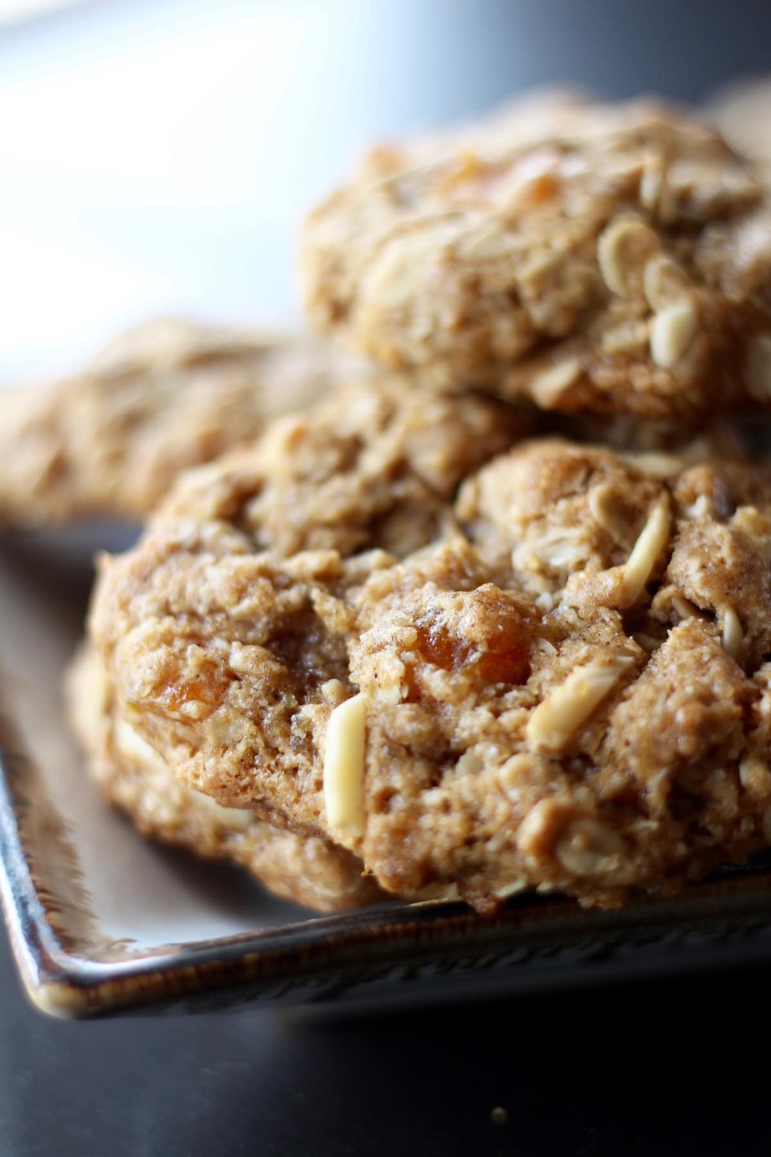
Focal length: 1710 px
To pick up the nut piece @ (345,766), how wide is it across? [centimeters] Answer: 0.4 cm
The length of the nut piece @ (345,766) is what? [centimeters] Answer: 1.3 cm
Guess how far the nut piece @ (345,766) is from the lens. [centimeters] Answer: 17.2 cm
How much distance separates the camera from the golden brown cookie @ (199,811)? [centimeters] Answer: 19.6 cm
